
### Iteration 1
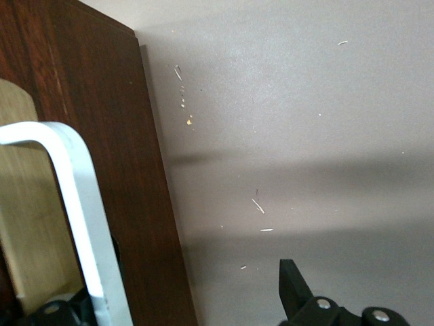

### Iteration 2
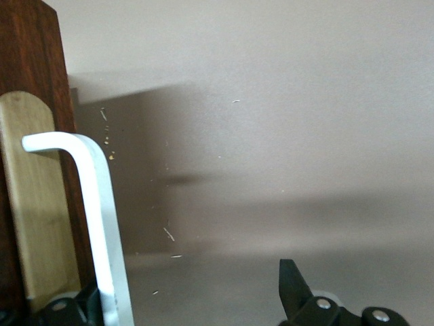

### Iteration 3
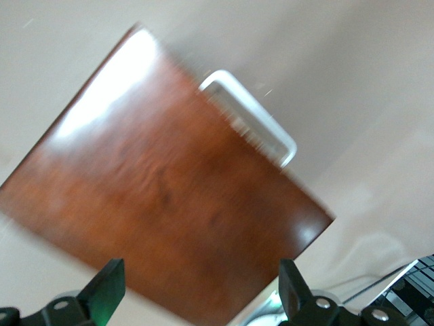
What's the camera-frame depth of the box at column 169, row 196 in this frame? approximately 31.3 cm
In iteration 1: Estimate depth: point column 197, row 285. approximately 27.8 cm
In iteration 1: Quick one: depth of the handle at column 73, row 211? approximately 10.6 cm
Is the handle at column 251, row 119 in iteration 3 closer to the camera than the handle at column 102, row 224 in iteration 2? nope
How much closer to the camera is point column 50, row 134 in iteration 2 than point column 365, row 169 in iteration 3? 47.1 cm
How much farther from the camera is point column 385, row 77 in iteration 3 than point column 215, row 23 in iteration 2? 28.7 cm
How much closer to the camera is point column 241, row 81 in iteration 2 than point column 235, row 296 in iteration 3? 12.6 cm
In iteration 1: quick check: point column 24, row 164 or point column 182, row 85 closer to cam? point column 24, row 164
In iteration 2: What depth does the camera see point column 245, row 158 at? approximately 25.4 cm
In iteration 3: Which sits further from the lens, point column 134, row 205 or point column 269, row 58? point column 269, row 58
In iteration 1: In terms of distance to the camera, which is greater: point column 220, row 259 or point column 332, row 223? point column 220, row 259
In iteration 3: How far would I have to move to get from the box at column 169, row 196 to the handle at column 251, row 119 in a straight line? approximately 16.0 cm
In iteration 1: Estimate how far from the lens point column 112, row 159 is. approximately 18.5 cm
